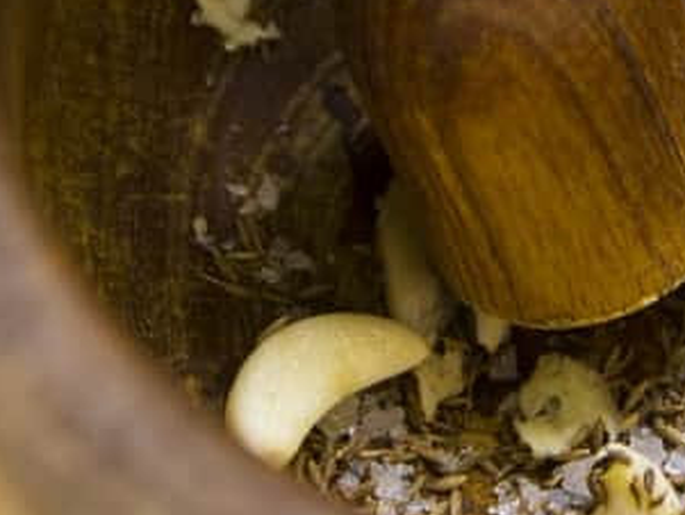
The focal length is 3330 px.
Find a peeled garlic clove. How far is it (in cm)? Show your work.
Pixel: (312, 377)
Opposite edges: (228, 431), (403, 324)
Span in the image = sqrt((403 - 228)^2 + (431 - 324)^2) = 205 px
Real span: about 2.5 cm
Depth = focal length * real span / span in the image = 3330 * 2.5 / 205 = 40.6 cm
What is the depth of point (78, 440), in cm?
32.5
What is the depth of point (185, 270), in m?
0.422
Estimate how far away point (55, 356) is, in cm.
32.8
